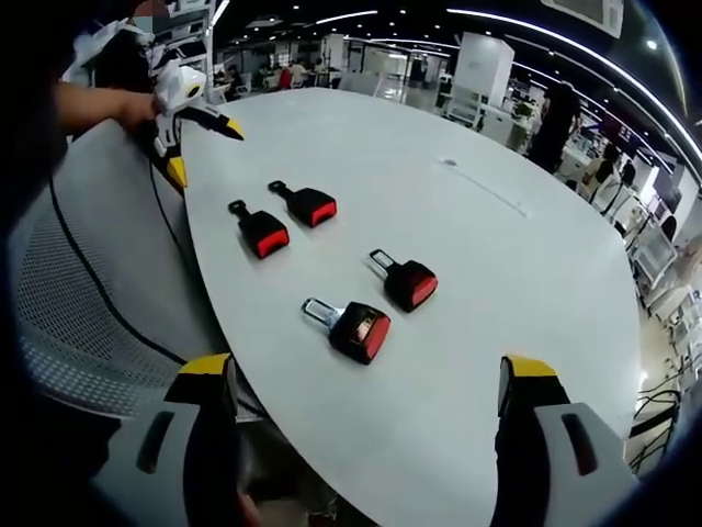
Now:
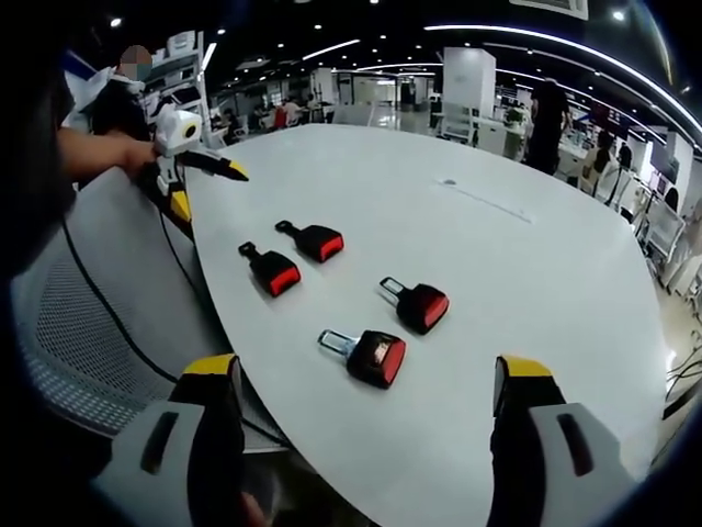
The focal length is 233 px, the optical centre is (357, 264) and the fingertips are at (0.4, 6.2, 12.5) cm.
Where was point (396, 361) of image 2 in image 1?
[379, 337]
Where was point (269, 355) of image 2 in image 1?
[251, 319]
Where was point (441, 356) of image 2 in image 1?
[425, 336]
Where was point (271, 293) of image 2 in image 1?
[257, 255]
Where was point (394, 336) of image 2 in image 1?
[379, 311]
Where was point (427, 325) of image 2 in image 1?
[413, 303]
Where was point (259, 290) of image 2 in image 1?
[245, 250]
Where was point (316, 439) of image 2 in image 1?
[293, 411]
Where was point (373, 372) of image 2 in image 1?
[355, 346]
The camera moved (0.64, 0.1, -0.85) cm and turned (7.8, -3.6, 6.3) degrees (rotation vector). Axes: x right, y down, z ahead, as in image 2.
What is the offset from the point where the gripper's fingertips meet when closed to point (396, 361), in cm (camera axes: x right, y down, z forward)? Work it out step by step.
In image 1: (379, 337)
Lens distortion: too large to triangulate
Estimated depth: about 22.1 cm
Right of the camera: about 3.9 cm
Down from the camera: about 9.9 cm
From the fingertips = (right, down, depth) - fingertips = (3.9, 9.9, 22.1) - (0.4, 6.2, 12.5) = (3.5, 3.7, 9.6) cm
Is that point where the fingertips would close? no
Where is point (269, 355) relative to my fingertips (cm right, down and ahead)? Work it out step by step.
In image 1: (251, 319)
Lens distortion: too large to triangulate
Estimated depth: about 23.9 cm
Right of the camera: about -10.1 cm
Down from the camera: about 10.4 cm
From the fingertips = (right, down, depth) - fingertips = (-10.1, 10.4, 23.9) - (0.4, 6.2, 12.5) = (-10.5, 4.2, 11.4) cm
Is that point where the fingertips would close? no
